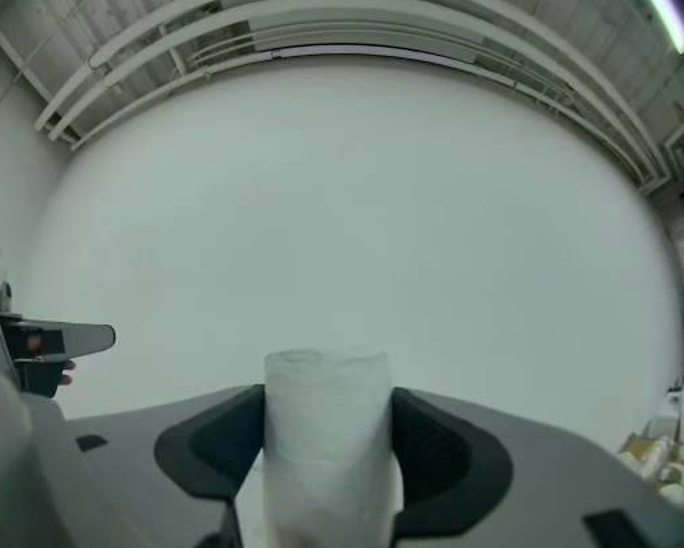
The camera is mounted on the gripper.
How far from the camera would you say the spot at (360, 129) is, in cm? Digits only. 58.5
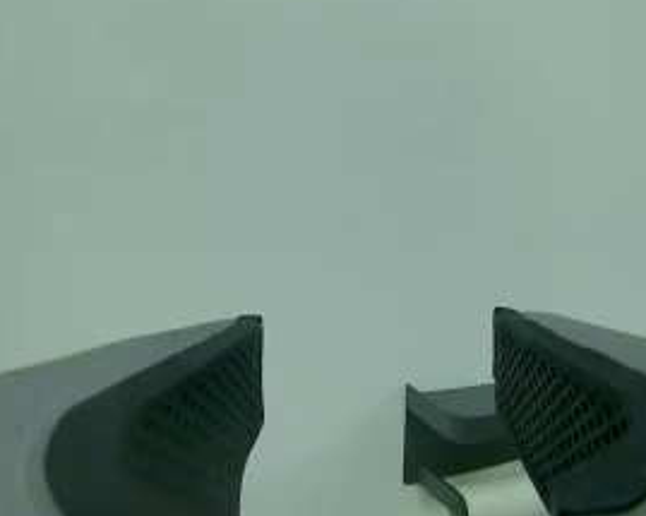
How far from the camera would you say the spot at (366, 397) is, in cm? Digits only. 34.6
